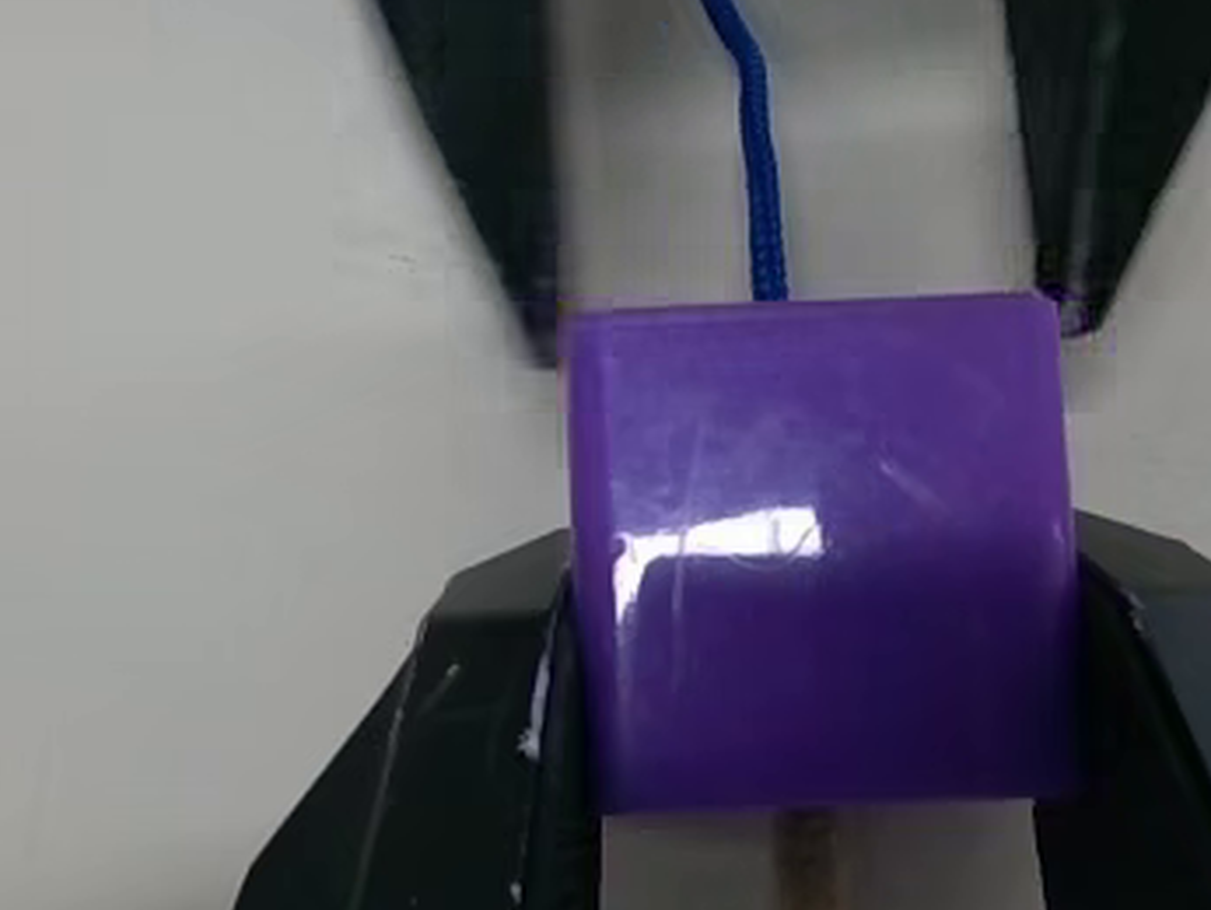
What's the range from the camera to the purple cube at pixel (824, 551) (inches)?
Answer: About 3.1 in
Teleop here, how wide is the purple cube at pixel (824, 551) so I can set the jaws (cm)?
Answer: About 2.9 cm
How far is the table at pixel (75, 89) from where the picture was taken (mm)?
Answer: About 118 mm
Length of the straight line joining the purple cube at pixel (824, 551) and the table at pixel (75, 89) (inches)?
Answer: About 3.2 in
